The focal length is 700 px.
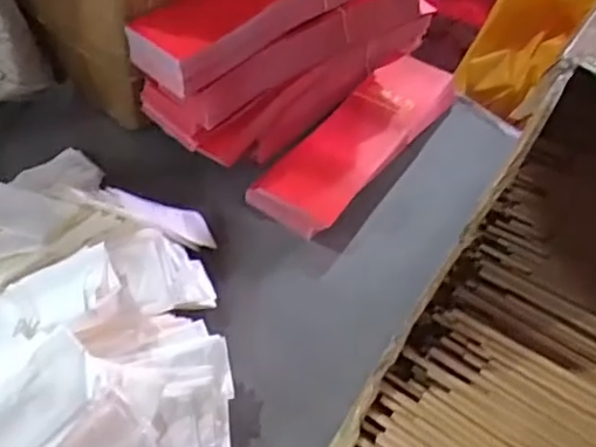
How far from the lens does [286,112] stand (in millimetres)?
690

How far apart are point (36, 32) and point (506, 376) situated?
562 mm

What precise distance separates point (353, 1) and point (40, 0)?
0.301 m

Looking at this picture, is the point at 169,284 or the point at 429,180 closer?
the point at 169,284

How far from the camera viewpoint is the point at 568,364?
19.51 inches

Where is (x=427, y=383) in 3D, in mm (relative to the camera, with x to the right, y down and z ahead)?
(89, 109, 477)

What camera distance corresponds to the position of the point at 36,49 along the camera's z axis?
71.1 cm

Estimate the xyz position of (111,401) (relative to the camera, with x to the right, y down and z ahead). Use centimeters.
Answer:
(-11.8, 11.3, 44.3)

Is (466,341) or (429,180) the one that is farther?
(429,180)

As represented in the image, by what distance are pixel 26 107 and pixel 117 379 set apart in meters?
0.357

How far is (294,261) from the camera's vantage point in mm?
632

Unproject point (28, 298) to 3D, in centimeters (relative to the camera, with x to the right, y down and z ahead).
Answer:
(-18.6, 5.2, 48.2)

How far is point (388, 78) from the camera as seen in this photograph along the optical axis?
76.9 cm

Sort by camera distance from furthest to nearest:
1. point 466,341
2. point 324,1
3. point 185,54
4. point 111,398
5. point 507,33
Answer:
point 507,33 → point 324,1 → point 185,54 → point 466,341 → point 111,398

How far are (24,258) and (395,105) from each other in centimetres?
40.5

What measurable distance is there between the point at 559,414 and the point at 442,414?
7.7cm

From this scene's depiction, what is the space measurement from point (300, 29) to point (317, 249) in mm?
204

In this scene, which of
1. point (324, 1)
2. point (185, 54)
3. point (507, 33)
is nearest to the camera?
point (185, 54)

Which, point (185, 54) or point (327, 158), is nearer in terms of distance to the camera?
point (185, 54)

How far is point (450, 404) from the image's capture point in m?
0.462

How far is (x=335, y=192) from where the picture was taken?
64.0 centimetres

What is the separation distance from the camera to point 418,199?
671 millimetres

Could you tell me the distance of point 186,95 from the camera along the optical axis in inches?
23.10
